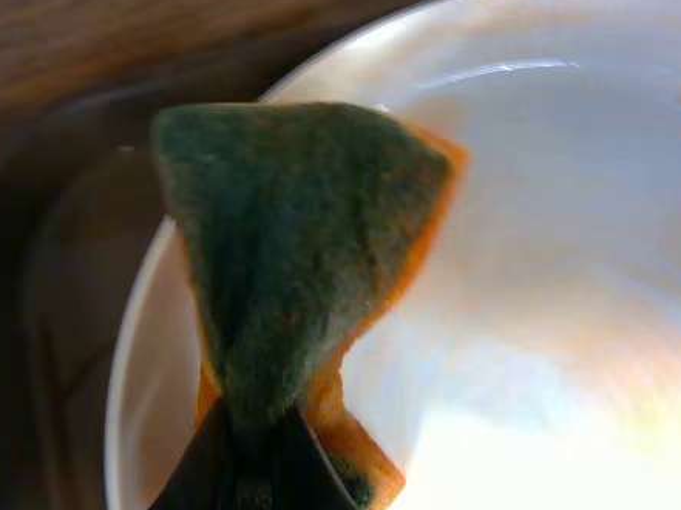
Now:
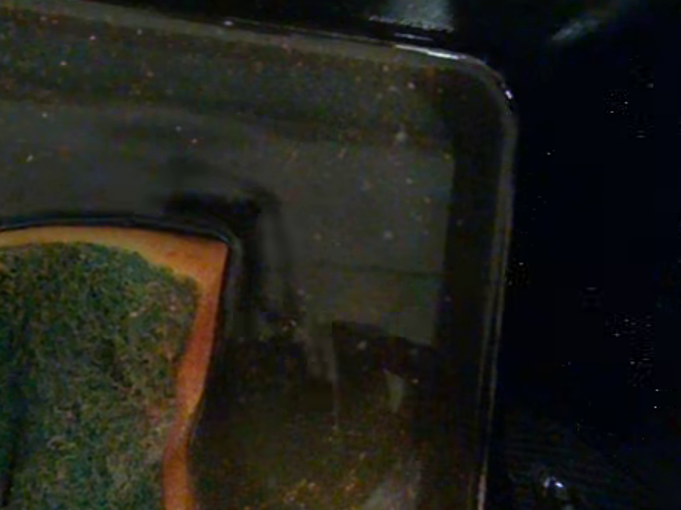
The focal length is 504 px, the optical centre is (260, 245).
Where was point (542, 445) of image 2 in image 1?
on the gripper
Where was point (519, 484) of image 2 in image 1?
on the gripper
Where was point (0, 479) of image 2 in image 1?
on the gripper
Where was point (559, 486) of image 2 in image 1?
on the gripper
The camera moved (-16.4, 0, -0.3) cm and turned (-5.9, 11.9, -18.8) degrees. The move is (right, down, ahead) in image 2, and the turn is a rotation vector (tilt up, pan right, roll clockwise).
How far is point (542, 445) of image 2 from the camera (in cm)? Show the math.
In image 1: it moves with the camera, so can't triangulate
Depth by eye: about 8.3 cm
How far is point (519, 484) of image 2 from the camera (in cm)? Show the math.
In image 1: it moves with the camera, so can't triangulate
Depth by eye: about 9.0 cm
